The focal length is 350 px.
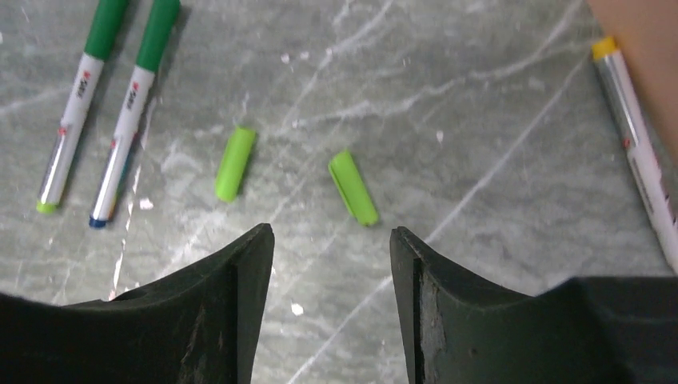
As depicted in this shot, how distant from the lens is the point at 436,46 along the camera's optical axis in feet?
0.589

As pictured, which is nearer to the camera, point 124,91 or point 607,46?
point 607,46

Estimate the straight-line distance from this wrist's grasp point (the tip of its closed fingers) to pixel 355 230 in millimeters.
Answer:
51

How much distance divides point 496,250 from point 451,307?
0.477ft

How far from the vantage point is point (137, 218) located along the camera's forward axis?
0.699 ft

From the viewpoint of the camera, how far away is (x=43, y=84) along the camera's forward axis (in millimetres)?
206

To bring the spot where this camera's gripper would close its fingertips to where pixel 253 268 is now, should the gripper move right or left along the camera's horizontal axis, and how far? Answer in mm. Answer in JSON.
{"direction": "left", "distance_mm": 26}

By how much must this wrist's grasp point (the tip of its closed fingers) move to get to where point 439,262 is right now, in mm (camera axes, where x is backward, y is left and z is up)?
(51, -32, -2)

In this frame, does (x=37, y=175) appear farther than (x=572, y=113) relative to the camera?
Yes

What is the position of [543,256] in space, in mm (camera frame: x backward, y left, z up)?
(-190, -109, -36)

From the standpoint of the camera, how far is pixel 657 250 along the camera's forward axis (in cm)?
18.3

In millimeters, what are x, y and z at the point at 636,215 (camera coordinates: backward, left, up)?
(-182, -154, -13)

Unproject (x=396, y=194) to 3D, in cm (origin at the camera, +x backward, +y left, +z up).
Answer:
(-19.4, -2.8, -0.2)

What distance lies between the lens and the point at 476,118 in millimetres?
183

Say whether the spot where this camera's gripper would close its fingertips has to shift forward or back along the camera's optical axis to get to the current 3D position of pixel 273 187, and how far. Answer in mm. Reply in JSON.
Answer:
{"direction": "forward", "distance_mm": 51}

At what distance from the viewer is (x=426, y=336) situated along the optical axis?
0.083 meters

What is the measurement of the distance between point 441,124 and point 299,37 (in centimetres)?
9.0

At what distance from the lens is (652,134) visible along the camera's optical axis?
17.4cm

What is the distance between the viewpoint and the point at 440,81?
18.2cm

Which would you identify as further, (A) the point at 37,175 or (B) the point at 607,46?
(A) the point at 37,175

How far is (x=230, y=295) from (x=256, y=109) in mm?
125

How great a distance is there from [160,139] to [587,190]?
0.240 metres

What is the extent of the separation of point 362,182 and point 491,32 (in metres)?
0.101

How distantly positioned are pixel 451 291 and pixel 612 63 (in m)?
0.160

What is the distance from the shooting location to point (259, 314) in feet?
0.415
